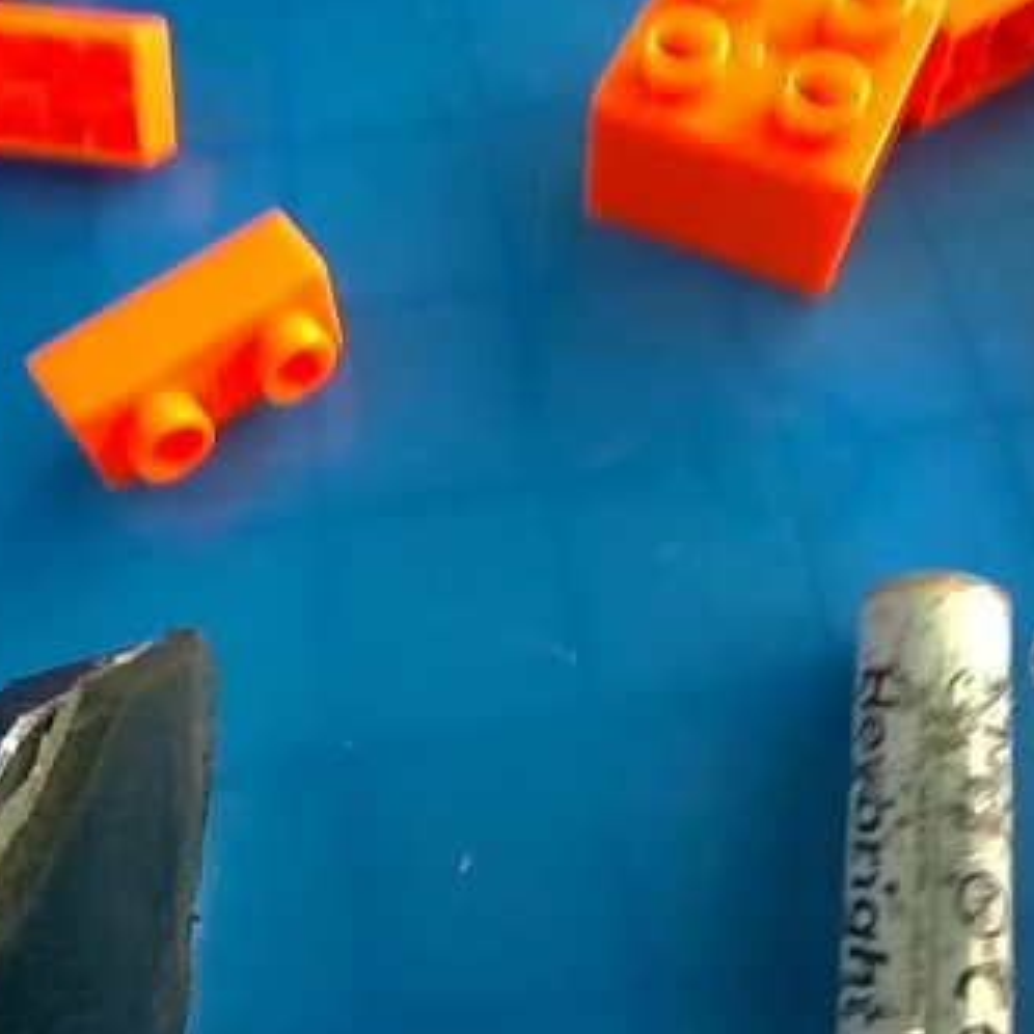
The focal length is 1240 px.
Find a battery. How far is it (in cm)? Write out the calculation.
Location: (926, 914)
Endpoints: (850, 850), (1011, 854)
Apparent size = √((1011 - 850)² + (854 - 850)²) = 161 px
Physical size ≈ 1.4 cm
Depth = focal length · physical size / apparent size = 1240 · 1.4 / 161 = 10.8 cm
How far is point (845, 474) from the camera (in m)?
0.134
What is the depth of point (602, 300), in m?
0.144
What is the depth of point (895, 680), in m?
0.115
